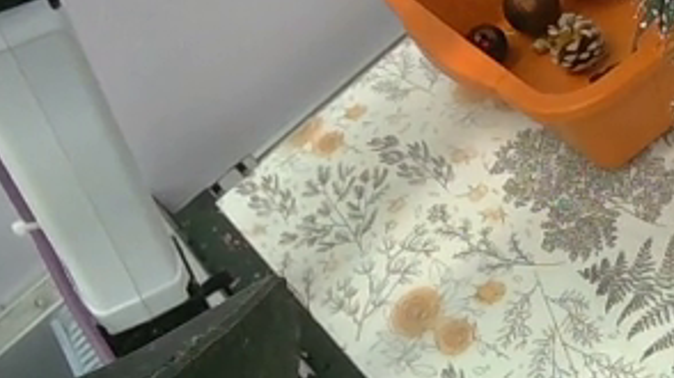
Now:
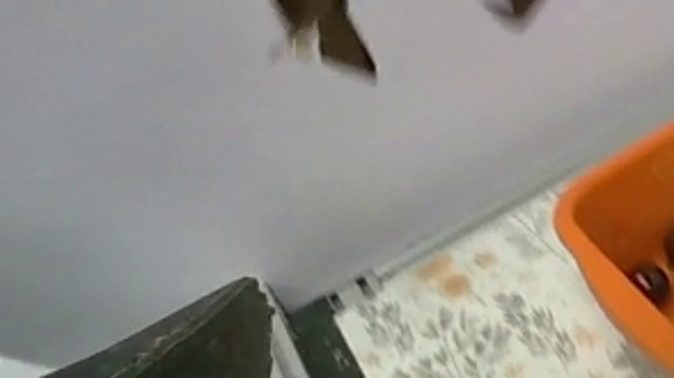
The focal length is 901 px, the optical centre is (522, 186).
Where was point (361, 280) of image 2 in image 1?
[240, 166]
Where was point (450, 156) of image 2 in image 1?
[303, 24]
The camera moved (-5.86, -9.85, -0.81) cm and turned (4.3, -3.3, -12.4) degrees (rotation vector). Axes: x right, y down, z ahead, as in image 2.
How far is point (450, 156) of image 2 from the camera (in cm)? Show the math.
Match in image 1: (303, 24)
Lens distortion: small
Without the rotation = (303, 24) rotated by (-4.3, 3.3, 12.4) degrees = (391, 57)
Parallax in y = 57 − 156 = -99 px
Pixels from centre = 57 − 186 = -129 px
Depth = (focal length × move down − pixels from centre × move ahead) ÷ parallax = (901 × (-9.85) − (-129) × (-0.81)) ÷ (-99) = (-8874.85 − 104.49) ÷ (-99) = -8979.34 ÷ (-99) = 90.7 cm
